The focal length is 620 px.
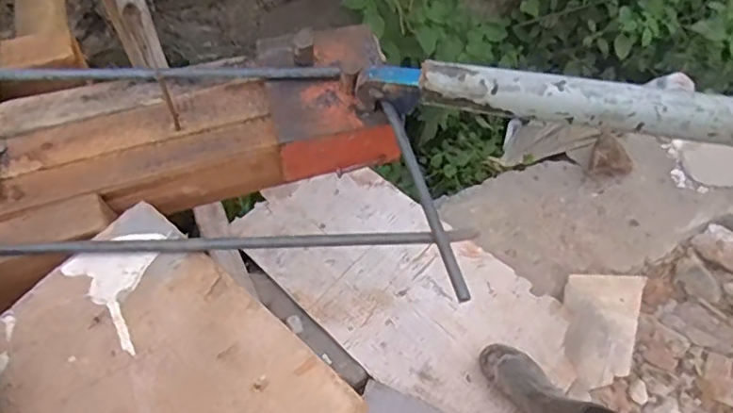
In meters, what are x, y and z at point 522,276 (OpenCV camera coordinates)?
(0.354, 0.159, 1.411)

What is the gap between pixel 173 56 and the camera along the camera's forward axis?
164.1cm

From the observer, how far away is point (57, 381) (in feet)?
1.150

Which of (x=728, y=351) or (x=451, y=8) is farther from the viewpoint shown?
(x=451, y=8)

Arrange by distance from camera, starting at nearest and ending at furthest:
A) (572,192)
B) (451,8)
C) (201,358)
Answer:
(201,358)
(572,192)
(451,8)

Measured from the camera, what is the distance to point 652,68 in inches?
78.59

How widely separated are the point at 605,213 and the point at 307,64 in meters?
1.241

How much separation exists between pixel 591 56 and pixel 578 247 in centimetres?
73.3

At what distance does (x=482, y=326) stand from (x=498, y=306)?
0.195 feet

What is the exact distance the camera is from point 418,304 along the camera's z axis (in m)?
1.385

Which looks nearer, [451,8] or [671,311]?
[671,311]

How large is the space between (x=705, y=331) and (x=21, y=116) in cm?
142.8

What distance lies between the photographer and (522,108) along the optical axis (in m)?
0.394

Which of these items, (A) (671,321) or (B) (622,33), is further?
(B) (622,33)

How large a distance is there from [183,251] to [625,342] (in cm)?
119.3

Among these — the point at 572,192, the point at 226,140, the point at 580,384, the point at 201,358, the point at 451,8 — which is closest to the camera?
the point at 201,358

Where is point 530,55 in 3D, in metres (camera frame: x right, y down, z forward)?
(0.514, -0.473, 1.942)

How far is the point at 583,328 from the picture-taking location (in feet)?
4.434

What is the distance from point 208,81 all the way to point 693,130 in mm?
329

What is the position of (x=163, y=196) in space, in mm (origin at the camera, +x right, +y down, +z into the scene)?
(-144, -7, 439)

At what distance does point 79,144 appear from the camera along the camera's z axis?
0.434m

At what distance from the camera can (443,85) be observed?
0.394 m

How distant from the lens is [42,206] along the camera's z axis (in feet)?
1.347
